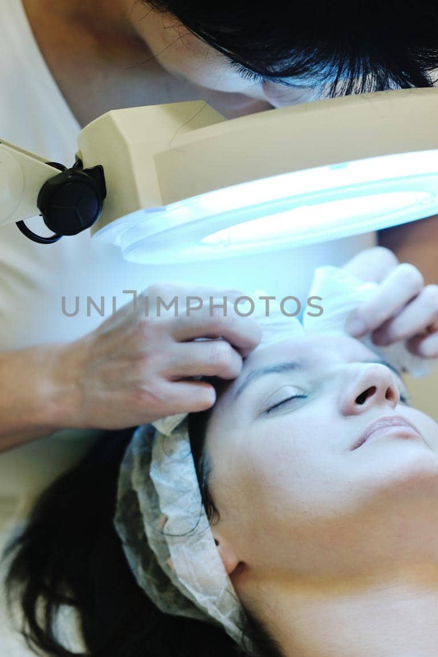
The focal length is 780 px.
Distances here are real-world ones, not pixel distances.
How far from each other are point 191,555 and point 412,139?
0.69 metres

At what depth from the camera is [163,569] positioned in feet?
3.67

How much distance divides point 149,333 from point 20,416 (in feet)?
0.71

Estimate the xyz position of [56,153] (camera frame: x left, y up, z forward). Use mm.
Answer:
(219, 237, 1045)

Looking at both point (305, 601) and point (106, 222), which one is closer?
point (106, 222)

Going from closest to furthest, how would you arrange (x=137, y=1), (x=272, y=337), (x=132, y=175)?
(x=132, y=175) → (x=137, y=1) → (x=272, y=337)

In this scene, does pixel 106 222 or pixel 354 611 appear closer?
pixel 106 222

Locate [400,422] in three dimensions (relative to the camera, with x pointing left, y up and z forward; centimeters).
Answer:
(-23, -12, 100)

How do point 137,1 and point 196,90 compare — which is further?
point 196,90

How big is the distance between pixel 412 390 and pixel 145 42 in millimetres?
1192

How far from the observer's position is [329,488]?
95cm

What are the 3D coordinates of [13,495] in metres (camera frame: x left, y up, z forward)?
(0.36, -0.29, 1.38)

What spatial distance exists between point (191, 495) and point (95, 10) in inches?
25.0

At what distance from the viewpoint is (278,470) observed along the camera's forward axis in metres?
0.99

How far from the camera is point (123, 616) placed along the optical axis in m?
1.21

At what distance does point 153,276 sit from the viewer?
122 cm

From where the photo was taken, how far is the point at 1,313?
3.65 ft

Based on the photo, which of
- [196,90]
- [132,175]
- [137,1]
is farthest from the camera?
[196,90]

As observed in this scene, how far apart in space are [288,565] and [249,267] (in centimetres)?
49

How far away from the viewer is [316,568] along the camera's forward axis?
3.20 ft

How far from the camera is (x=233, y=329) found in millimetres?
972

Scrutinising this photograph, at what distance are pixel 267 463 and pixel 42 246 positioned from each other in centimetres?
42

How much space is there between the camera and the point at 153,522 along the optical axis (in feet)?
3.62
